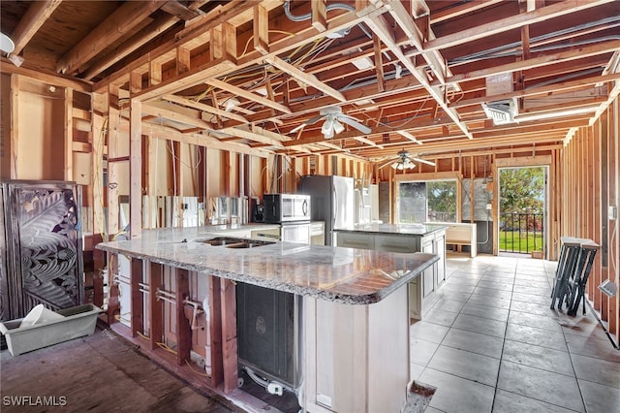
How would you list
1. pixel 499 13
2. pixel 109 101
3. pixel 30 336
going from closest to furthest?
pixel 499 13
pixel 30 336
pixel 109 101

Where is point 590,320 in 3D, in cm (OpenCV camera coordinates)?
(310, 126, 324)

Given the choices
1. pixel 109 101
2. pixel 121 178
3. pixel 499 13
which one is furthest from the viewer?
pixel 121 178

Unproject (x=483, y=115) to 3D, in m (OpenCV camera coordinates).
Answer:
(2.27, -1.18, 3.82)

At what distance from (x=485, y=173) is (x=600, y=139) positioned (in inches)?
161

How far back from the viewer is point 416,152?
6.13 meters

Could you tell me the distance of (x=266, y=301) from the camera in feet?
6.26

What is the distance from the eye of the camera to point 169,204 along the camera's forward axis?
156 inches

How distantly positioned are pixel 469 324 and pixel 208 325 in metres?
2.74

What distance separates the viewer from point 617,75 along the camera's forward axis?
2.31 meters

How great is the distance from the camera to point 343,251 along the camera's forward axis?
7.12 ft

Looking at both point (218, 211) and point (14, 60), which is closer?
point (14, 60)

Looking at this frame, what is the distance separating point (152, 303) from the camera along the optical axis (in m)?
2.38

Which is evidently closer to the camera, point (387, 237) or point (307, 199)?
point (387, 237)

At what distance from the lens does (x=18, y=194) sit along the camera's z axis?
259cm

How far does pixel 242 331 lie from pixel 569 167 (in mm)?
6113

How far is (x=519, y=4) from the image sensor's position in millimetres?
1757

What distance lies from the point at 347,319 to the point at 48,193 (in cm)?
303

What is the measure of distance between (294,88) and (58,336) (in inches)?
127

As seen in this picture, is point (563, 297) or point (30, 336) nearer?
point (30, 336)

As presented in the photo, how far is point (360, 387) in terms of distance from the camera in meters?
1.45

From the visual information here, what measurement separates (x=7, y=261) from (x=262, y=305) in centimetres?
236

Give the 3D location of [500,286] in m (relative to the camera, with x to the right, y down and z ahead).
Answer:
(2.97, 1.25, 4.58)
